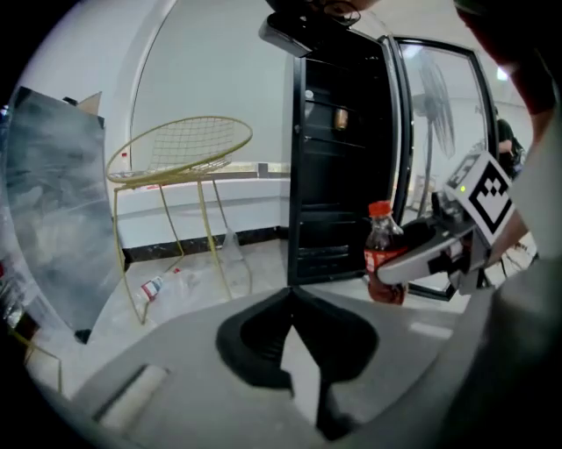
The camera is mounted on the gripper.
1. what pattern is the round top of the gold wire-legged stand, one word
Grid
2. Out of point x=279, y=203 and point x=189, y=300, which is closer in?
Point x=189, y=300.
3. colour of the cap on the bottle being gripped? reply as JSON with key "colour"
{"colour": "red"}
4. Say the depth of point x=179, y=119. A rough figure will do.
58 centimetres.
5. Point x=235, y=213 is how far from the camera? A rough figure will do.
74 centimetres.
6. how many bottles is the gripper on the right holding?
Just one
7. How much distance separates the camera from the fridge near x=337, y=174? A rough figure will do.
63 centimetres.
